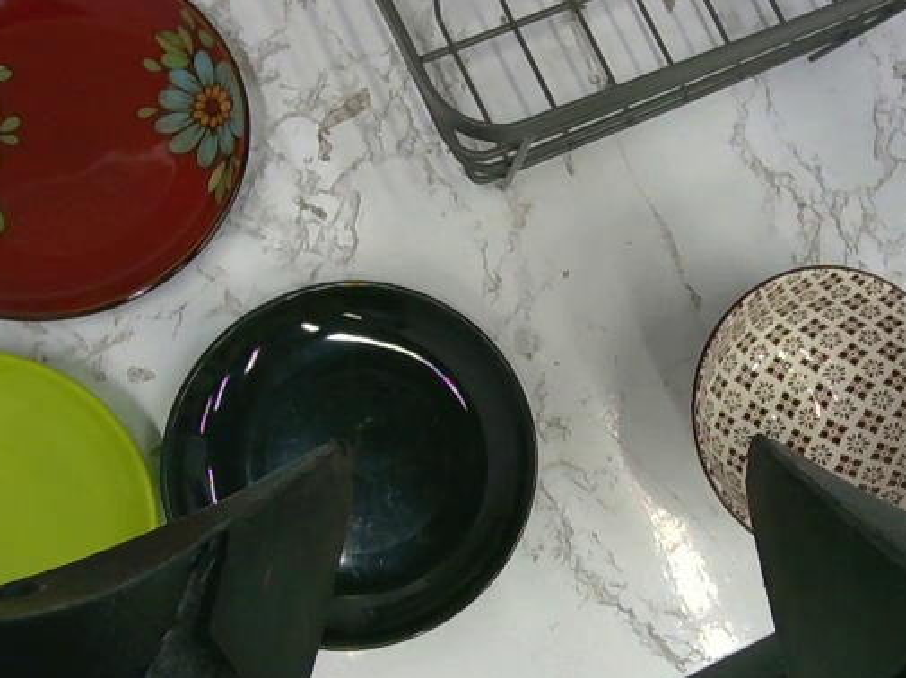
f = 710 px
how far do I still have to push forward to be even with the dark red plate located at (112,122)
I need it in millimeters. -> 193 mm
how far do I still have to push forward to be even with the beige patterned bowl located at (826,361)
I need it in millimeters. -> 126 mm
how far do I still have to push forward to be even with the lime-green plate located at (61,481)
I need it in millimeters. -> 66 mm
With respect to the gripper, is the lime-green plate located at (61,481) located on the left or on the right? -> left
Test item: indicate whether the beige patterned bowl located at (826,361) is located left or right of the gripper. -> right
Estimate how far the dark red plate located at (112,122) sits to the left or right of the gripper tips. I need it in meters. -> left: 0.189 m
